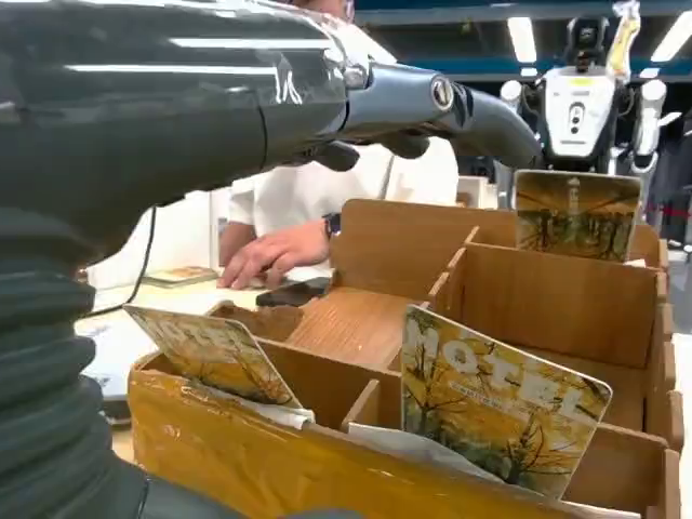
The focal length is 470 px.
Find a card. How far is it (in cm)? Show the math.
Location: (576, 208)
Opposite edges: (516, 209), (634, 220)
Size in pixels = √((634 − 516)² + (220 − 209)²) = 119 px
Real size ≈ 5.3 cm
Depth = focal length × real size ÷ size in pixels = 470 × 5.3 ÷ 119 = 20.9 cm
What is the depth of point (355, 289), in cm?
32.1
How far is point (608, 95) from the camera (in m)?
1.85
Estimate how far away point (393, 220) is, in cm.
29.8
